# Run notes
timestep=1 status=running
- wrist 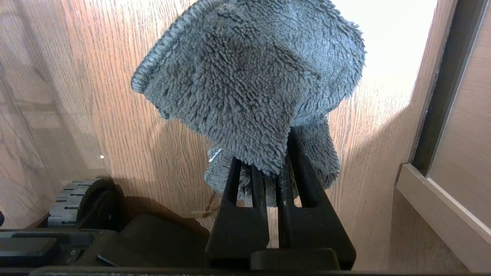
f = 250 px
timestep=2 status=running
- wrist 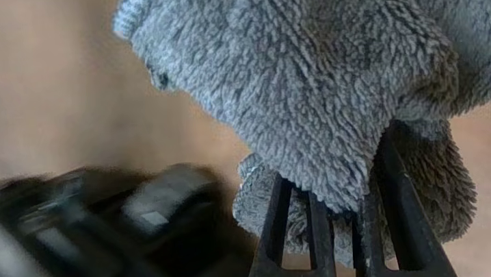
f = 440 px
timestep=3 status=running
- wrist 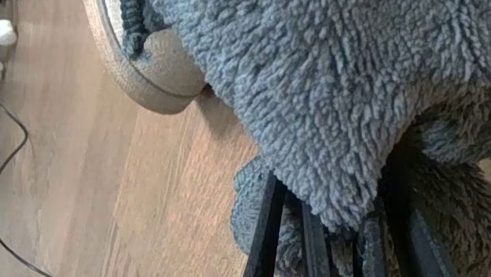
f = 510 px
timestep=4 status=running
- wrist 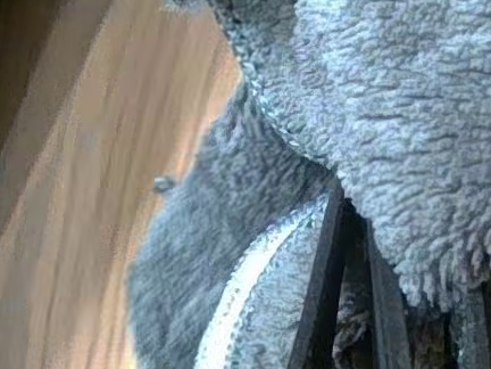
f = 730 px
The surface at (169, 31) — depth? 20.5 centimeters
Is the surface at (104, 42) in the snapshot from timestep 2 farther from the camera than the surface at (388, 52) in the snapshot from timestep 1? yep
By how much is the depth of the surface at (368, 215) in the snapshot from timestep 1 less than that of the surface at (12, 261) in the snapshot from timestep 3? 79.8 centimeters
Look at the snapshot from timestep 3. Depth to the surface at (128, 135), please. 69.8 centimeters
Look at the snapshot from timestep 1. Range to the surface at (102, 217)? 50.3 centimeters
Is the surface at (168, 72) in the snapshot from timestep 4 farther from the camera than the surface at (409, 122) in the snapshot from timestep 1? nope
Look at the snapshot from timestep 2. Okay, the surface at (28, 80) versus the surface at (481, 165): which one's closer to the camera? the surface at (481, 165)
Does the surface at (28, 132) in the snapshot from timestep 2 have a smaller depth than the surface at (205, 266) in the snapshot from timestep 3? nope
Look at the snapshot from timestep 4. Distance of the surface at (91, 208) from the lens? 22.7 centimeters
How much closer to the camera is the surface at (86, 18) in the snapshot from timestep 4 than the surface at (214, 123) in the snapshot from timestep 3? 30.1 centimeters
